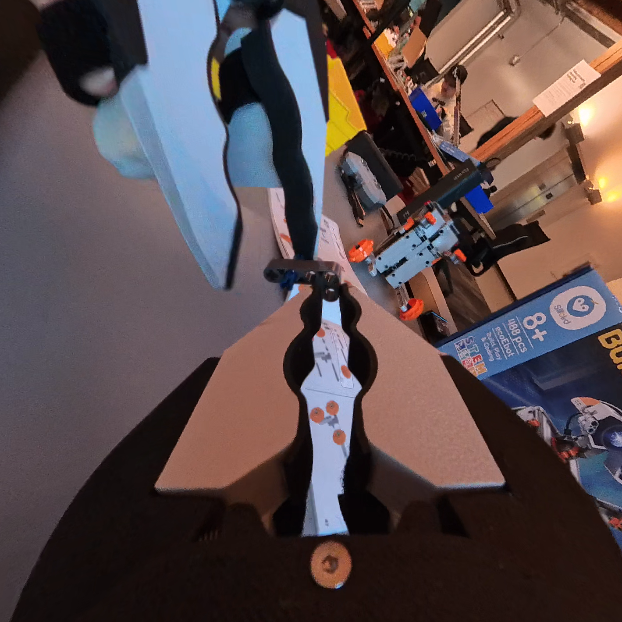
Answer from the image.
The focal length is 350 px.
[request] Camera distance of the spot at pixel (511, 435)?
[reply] 6.9 centimeters
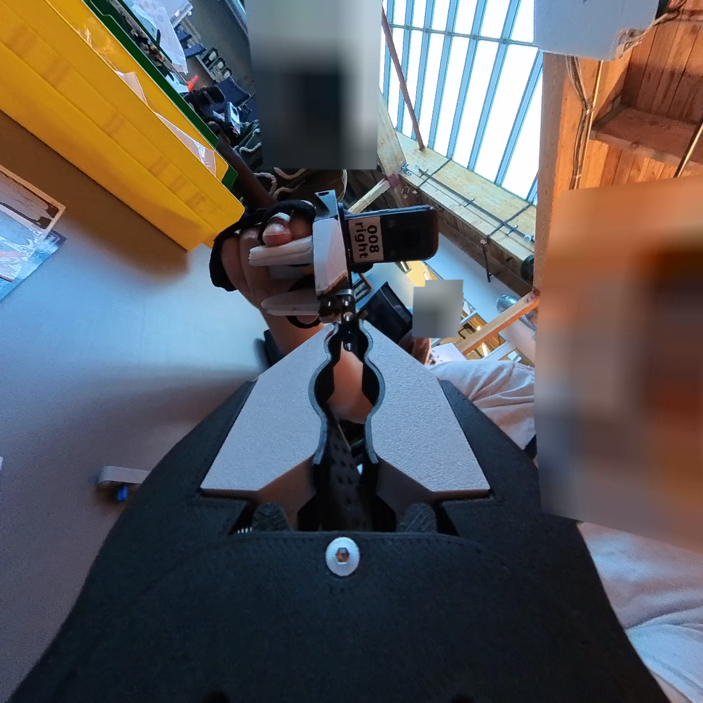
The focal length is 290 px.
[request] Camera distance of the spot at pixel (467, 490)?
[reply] 6.4 centimeters
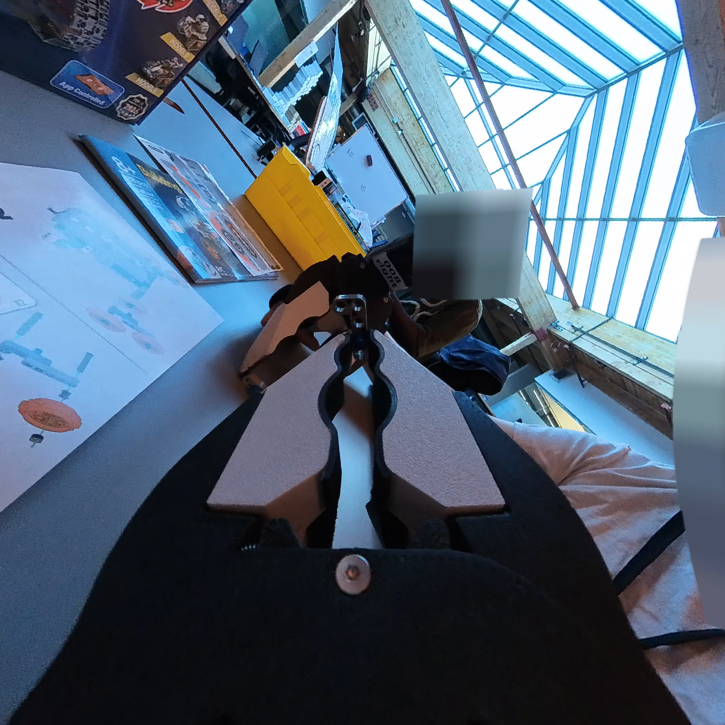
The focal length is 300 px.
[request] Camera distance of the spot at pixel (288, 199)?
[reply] 50.5 centimeters
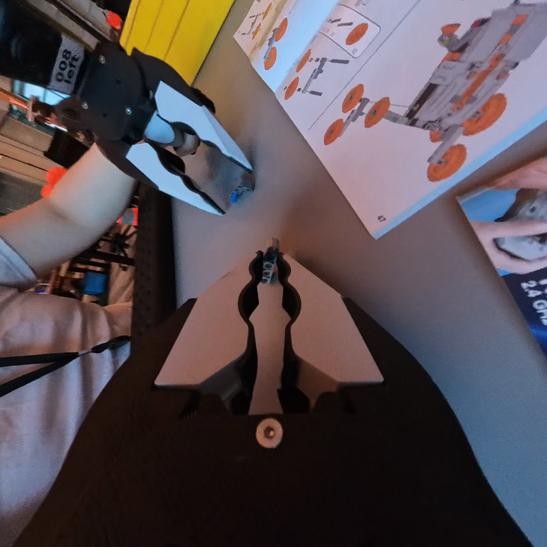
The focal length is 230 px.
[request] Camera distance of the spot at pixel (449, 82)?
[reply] 10.9 centimeters
